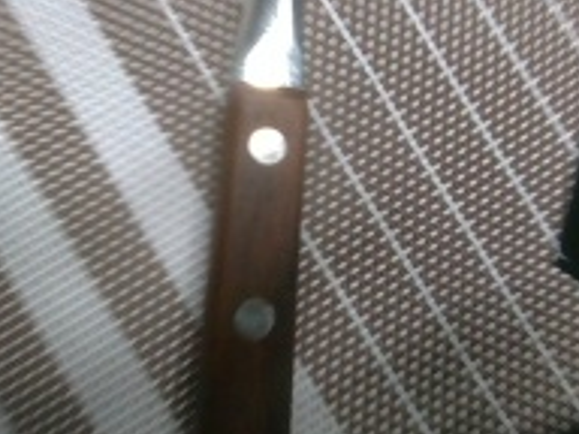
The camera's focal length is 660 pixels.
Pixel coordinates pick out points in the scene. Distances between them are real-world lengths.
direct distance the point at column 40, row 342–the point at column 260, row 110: 50 mm
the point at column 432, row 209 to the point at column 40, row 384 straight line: 71 mm
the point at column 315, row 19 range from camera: 114 mm
